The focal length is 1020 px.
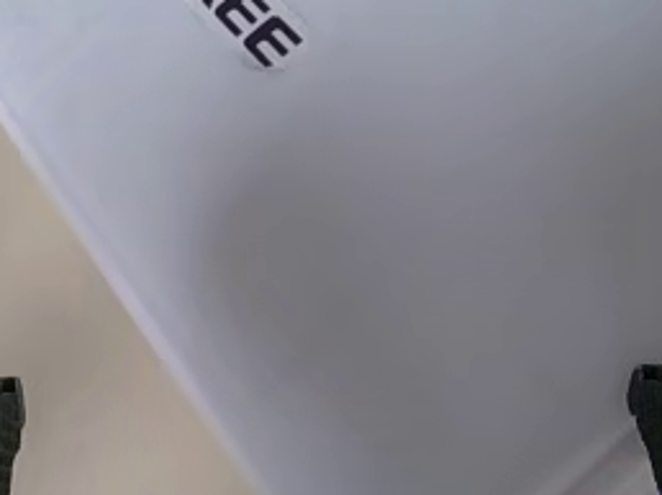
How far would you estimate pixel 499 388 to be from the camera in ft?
0.348

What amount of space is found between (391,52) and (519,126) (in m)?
0.021

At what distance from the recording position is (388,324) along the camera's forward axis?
0.114m

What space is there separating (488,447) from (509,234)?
0.023 meters

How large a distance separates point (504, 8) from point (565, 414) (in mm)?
48

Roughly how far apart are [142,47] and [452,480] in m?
0.081

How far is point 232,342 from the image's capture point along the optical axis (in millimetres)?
125

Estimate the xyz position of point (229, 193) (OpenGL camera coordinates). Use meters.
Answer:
(-0.013, 0.007, -0.133)

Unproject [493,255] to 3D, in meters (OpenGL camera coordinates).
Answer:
(0.017, -0.001, -0.111)

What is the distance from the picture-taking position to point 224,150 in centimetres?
13.6

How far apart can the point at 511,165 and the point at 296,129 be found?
0.099ft

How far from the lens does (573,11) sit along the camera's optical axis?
118 mm

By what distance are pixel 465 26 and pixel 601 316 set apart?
1.56 inches

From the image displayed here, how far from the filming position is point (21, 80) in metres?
0.162

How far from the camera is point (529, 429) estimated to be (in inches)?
4.09

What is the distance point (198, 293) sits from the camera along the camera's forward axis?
130mm

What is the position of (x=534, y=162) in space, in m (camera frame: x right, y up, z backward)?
(0.022, 0.009, -0.112)

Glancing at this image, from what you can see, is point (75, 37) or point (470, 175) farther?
point (75, 37)

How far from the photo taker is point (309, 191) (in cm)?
12.6

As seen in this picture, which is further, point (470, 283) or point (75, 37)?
point (75, 37)
